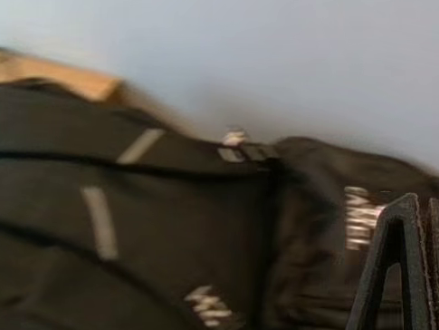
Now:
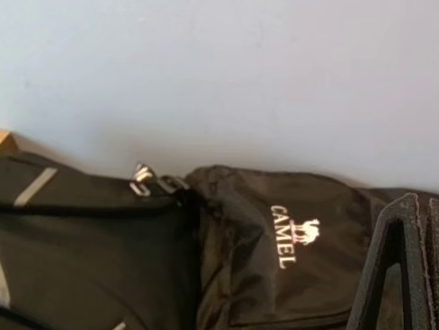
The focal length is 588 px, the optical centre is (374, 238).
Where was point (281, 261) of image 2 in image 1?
[351, 242]
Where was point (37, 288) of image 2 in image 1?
[135, 246]
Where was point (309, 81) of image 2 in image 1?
[401, 72]
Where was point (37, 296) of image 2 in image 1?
[134, 254]
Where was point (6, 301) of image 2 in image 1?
[110, 256]
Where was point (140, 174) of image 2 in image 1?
[232, 139]
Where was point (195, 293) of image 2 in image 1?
[270, 258]
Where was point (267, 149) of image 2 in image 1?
[352, 128]
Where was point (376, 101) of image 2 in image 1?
out of view
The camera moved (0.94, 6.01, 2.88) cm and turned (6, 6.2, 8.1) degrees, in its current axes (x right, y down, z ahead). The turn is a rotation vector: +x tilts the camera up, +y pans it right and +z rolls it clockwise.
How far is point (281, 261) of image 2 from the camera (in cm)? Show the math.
Same point in image 1: (351, 242)
Lens distortion: small
Without the rotation = (351, 242) rotated by (-6, -6.2, -8.1) degrees = (292, 312)
Shift in y = 312 - 261 = 51 px
Pixels from centre = 312 - 238 = 74 px
Depth = (focal length * move down - pixels from centre * move ahead) / shift = (588 * 6.01 - 74 * 2.88) / 51 = (3533.88 - 213.12) / 51 = 3320.76 / 51 = 65.1 cm
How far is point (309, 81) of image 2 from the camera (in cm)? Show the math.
Same point in image 1: (401, 72)
Lens distortion: small
Without the rotation = (401, 72) rotated by (-6, -6.2, -8.1) degrees = (319, 139)
Shift in y = 139 - 81 = 58 px
Pixels from centre = 139 - 238 = -99 px
Depth = (focal length * move down - pixels from centre * move ahead) / shift = (588 * 6.01 - (-99) * 2.88) / 58 = (3533.88 - (-285.12)) / 58 = 3819 / 58 = 65.8 cm
